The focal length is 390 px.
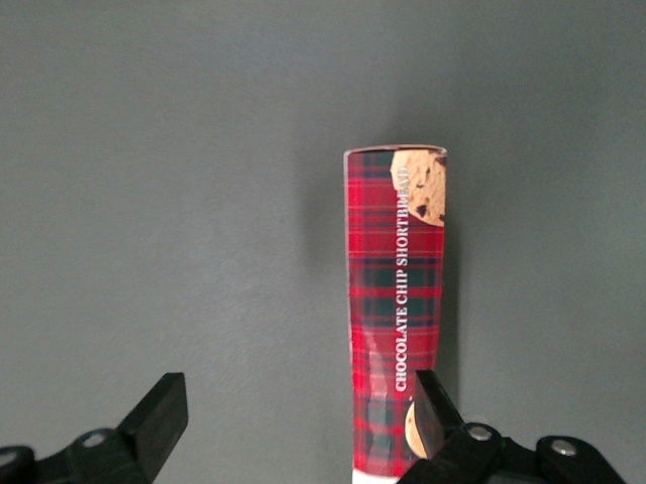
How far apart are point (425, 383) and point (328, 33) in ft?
0.64

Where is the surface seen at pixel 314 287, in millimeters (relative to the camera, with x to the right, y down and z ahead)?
(-8, 26, 251)

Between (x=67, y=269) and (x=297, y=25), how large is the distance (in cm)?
21.7

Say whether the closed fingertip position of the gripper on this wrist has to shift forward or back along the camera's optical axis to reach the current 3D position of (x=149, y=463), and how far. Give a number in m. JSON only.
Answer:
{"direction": "back", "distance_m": 0.045}

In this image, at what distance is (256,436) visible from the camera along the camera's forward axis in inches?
10.77

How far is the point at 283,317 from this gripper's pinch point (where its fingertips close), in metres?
0.09

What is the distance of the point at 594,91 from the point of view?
8.60 inches

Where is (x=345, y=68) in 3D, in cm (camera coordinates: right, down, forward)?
(1.1, -10.4, 22.7)

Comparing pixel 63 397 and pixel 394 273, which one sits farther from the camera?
pixel 63 397

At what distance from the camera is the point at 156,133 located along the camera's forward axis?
0.795ft

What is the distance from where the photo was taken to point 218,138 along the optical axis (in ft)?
0.79

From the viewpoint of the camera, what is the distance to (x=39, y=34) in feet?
0.78

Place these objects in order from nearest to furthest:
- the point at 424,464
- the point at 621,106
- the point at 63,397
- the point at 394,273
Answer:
1. the point at 424,464
2. the point at 394,273
3. the point at 621,106
4. the point at 63,397

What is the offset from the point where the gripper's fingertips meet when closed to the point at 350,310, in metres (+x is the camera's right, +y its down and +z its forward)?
(0.022, -0.026, 0.002)

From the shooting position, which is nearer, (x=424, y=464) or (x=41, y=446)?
(x=424, y=464)

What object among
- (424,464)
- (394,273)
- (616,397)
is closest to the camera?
(424,464)

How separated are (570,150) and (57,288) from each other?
339 mm

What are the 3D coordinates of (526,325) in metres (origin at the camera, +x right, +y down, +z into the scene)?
(0.126, 0.049, 0.245)

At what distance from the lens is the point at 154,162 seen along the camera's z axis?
246 mm

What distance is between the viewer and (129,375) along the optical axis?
10.76 inches

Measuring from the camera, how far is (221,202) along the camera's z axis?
9.70 inches

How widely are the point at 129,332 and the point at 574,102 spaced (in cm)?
31.3

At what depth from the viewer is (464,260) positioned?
241mm

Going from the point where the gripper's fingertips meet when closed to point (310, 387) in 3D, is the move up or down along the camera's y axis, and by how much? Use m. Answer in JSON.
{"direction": "down", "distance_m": 0.042}

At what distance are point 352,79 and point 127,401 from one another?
0.27 m

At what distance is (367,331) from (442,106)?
14.2 cm
